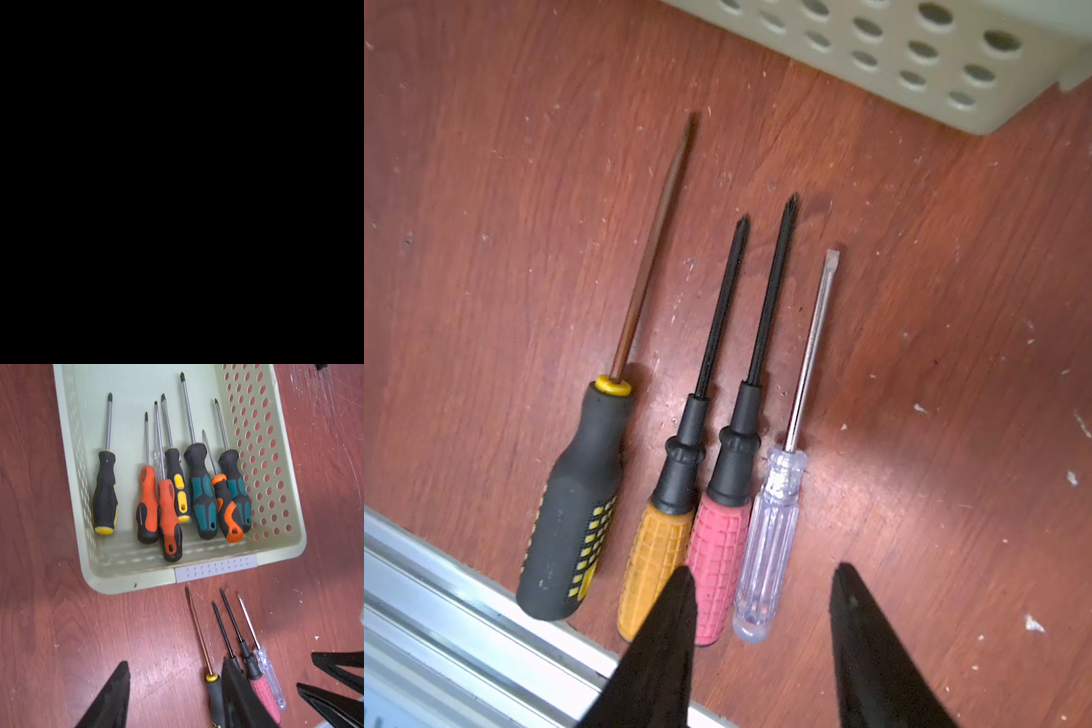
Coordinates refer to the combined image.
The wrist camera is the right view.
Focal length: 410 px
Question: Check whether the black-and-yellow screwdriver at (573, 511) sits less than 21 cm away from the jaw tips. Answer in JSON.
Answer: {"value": true}

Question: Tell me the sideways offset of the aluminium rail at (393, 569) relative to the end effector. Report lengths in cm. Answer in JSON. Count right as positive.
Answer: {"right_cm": -19.2}

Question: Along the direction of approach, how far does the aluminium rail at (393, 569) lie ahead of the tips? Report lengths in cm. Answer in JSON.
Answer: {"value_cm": 7.6}

